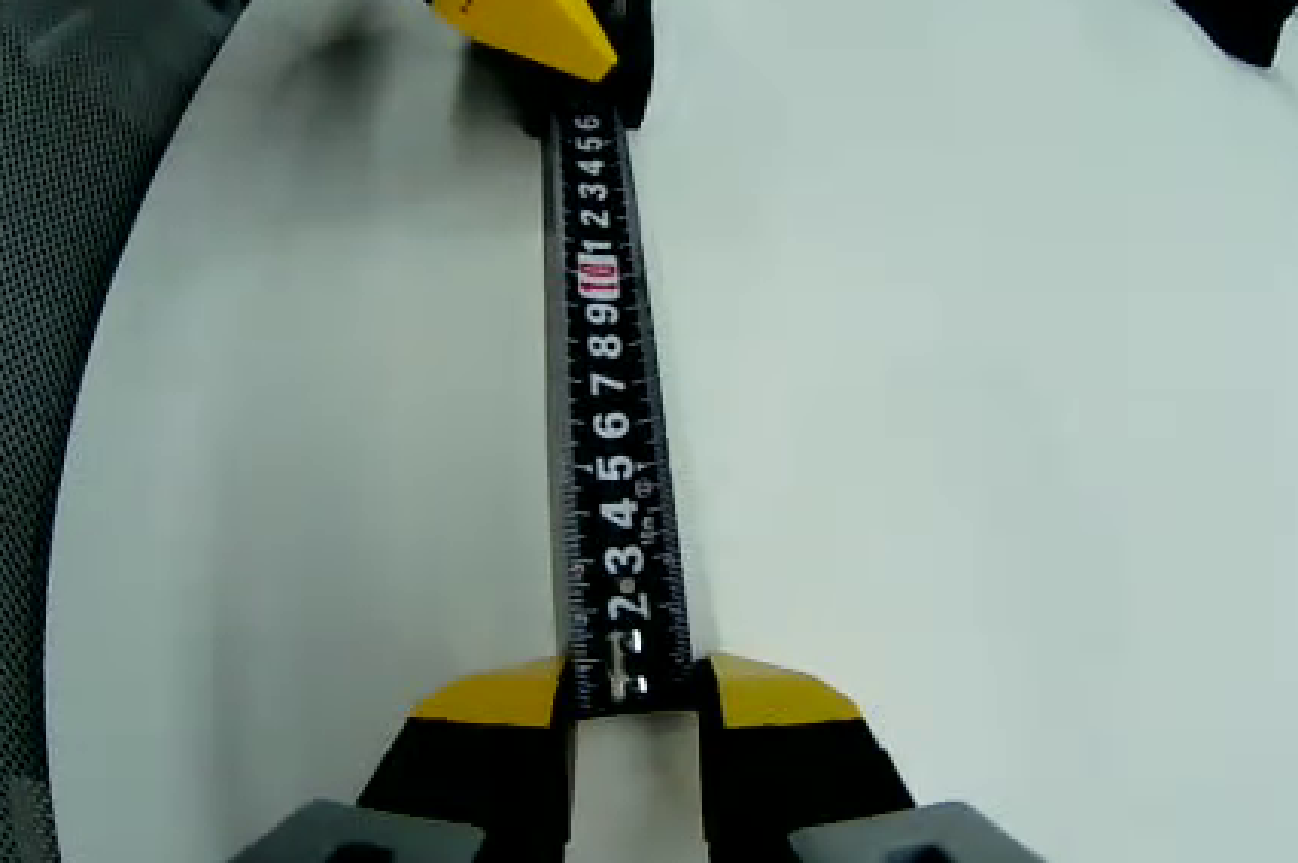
how wide the tape measure near [630, 657] is? [cm] Roughly is fine. Just the number. -> 2
